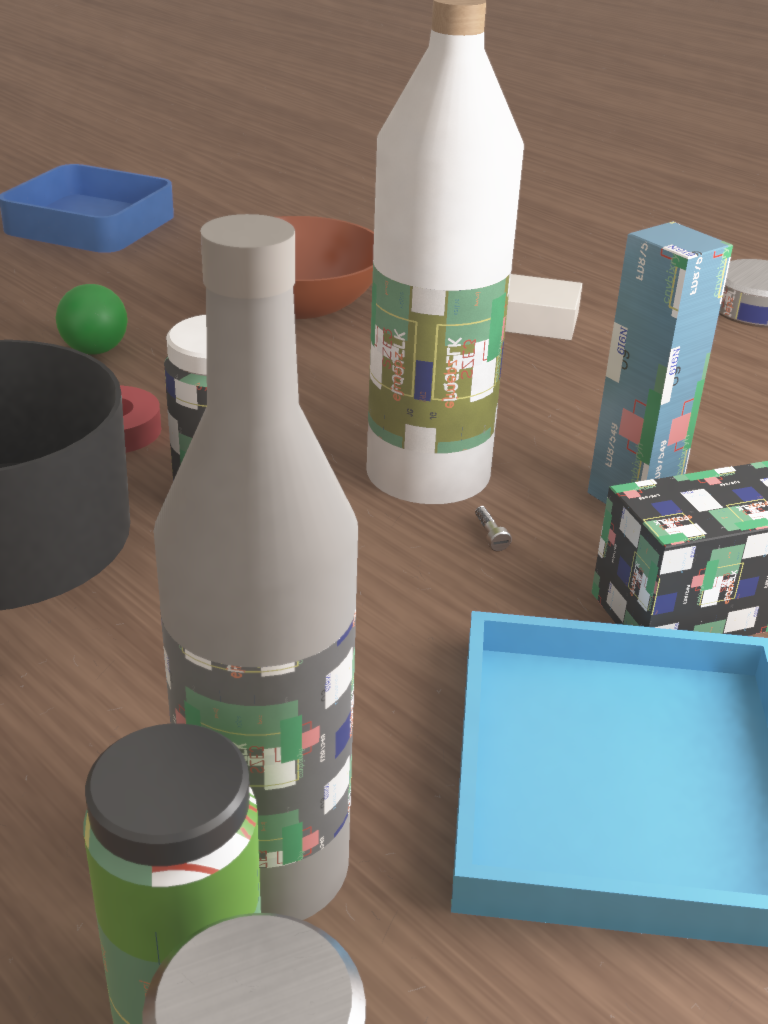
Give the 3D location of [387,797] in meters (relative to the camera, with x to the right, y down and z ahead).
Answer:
(0.002, 0.140, 0.576)

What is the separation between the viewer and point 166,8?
2147 millimetres

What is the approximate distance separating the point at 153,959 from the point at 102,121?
1.332 m

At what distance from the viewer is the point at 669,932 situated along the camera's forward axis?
0.513 metres

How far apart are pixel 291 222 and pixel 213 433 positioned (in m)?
0.741

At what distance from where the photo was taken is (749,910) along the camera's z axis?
500mm

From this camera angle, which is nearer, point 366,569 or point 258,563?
point 258,563

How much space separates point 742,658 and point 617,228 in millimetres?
724

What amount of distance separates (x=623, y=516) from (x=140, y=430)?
359mm

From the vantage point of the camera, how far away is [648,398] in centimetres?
74.0

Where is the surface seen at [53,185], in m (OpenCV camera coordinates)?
(-0.353, -0.348, 1.251)

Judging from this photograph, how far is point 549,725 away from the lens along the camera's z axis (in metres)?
0.618

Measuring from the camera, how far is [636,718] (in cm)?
62.4

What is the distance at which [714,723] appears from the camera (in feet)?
2.045

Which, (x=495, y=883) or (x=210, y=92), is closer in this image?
(x=495, y=883)

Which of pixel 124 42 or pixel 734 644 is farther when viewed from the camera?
pixel 124 42

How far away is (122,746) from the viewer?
1.354 ft

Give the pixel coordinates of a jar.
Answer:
(166, 849)
